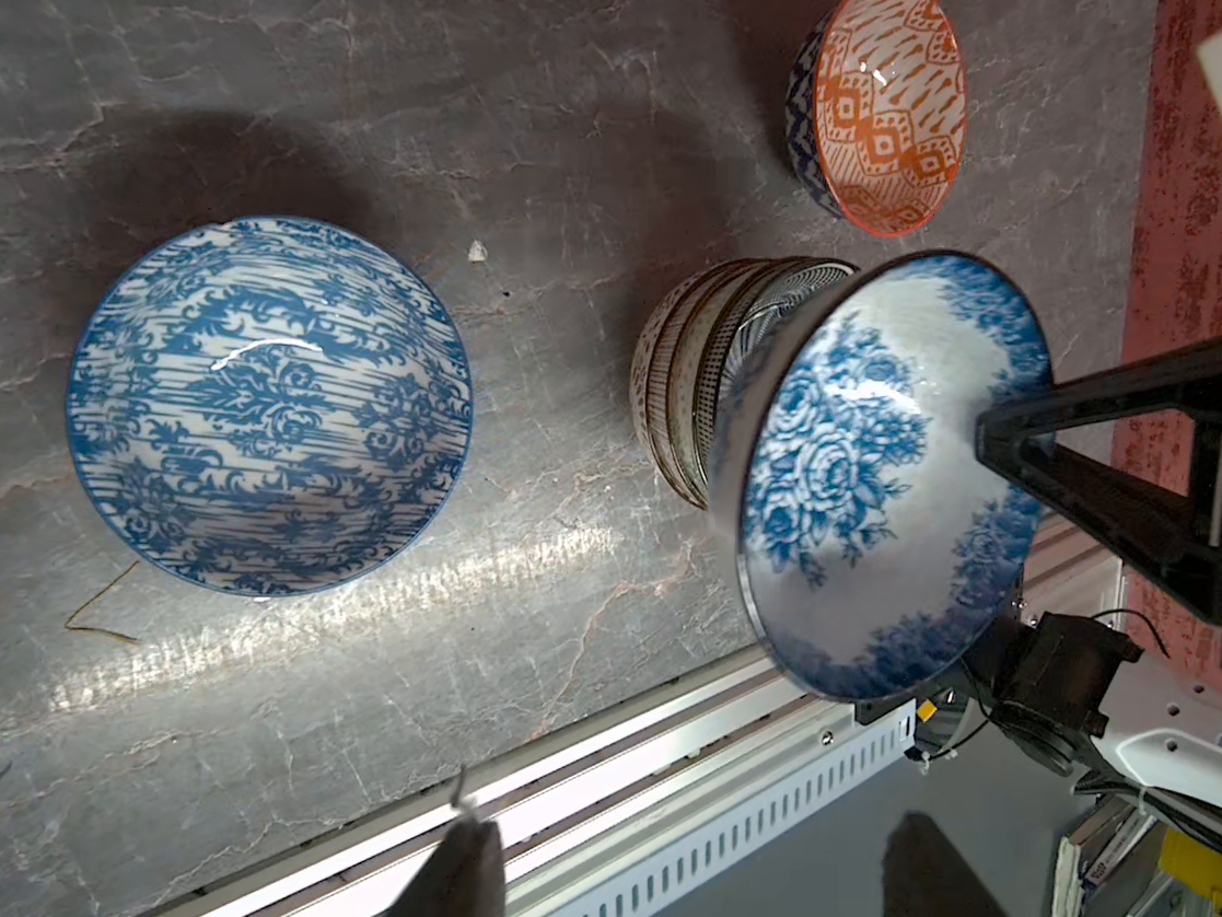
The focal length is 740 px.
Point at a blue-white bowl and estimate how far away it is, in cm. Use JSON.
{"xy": [272, 387], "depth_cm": 28.0}
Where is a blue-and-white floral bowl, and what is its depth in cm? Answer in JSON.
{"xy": [877, 529], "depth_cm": 25.0}
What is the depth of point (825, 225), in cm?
44.1
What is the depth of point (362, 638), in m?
0.324
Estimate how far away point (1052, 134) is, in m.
0.560
